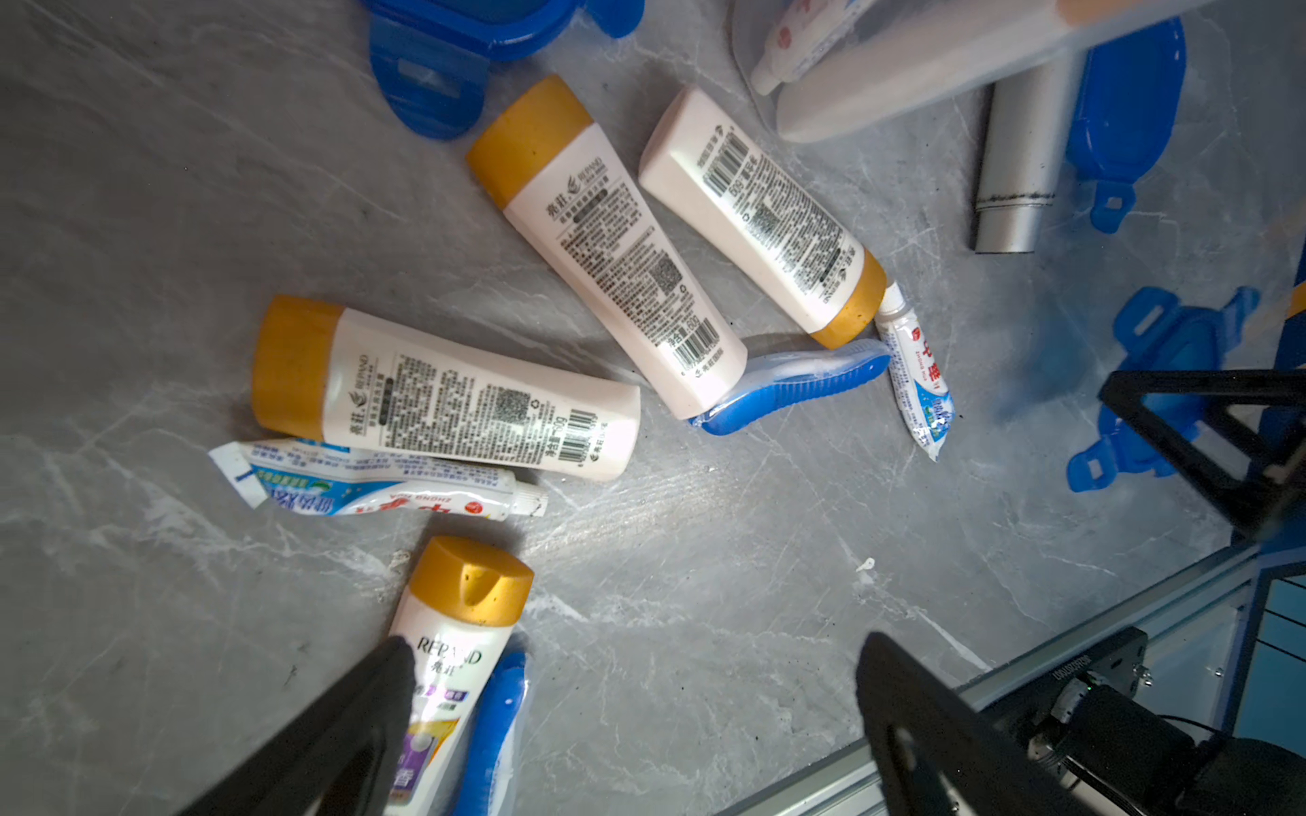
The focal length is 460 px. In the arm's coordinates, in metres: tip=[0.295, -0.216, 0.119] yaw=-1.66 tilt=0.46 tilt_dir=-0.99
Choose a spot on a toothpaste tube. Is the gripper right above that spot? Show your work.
Toothpaste tube: pixel (382, 485)
Where the gripper would land: (547, 484)
Offset right in the picture ≈ -0.057 m
Offset up in the picture ≈ 0.014 m
Picture right, in the arm's axes = (cos(yaw), sin(yaw)) = (cos(-1.66), sin(-1.66)) = (-0.089, -0.996)
Picture up, in the arm's axes = (-sin(yaw), cos(yaw)) = (0.996, -0.089)
Move = offset right * picture right + offset up * picture up = -0.057 * (-0.089, -0.996) + 0.014 * (0.996, -0.089) = (0.019, 0.056) m
New position = tip + move = (0.295, -0.216) + (0.019, 0.056) = (0.314, -0.160) m
Distance to move = sqrt(0.019^2 + 0.056^2) = 0.059 m
Lined up (within 0.02 m)? 0.059 >= 0.02, so no
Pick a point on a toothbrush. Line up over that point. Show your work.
Toothbrush: pixel (791, 382)
Where the gripper would land: (547, 484)
Offset right in the picture ≈ 0.106 m
Offset up in the picture ≈ 0.037 m
Picture right, in the arm's axes = (cos(yaw), sin(yaw)) = (cos(-1.66), sin(-1.66)) = (-0.089, -0.996)
Picture up, in the arm's axes = (-sin(yaw), cos(yaw)) = (0.996, -0.089)
Move = offset right * picture right + offset up * picture up = 0.106 * (-0.089, -0.996) + 0.037 * (0.996, -0.089) = (0.027, -0.109) m
New position = tip + move = (0.295, -0.216) + (0.027, -0.109) = (0.322, -0.325) m
Distance to move = sqrt(0.027^2 + (-0.109)^2) = 0.112 m
Lined up to begin with (within 0.02 m)? 0.112 >= 0.02, so no
